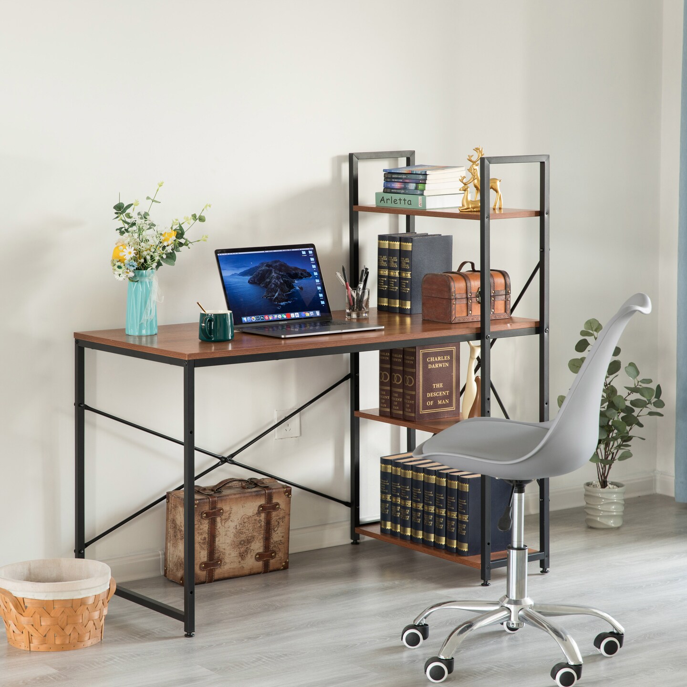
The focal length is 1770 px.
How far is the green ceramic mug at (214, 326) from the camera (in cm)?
485.4
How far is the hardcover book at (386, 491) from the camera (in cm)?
606.5
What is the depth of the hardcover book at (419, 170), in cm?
560.8
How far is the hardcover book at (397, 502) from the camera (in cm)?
597.9
